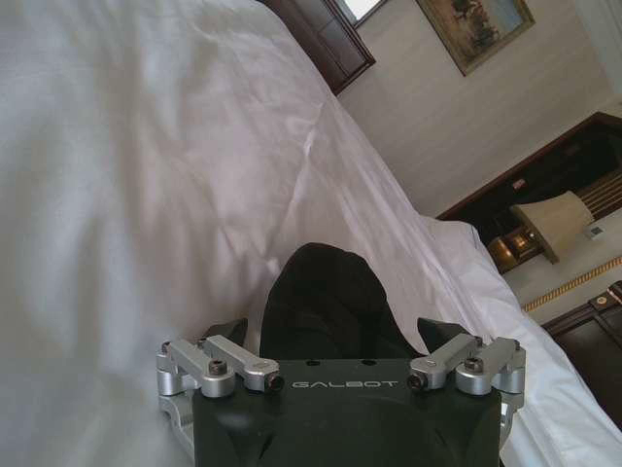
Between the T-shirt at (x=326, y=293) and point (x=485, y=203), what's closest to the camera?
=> the T-shirt at (x=326, y=293)
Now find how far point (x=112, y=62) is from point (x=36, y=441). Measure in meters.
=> 0.245 meters
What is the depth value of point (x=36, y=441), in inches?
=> 4.0 inches
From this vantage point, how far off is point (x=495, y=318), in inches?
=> 41.7 inches
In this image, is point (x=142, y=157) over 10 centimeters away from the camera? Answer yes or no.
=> yes
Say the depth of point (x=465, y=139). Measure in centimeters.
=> 337.3 centimeters
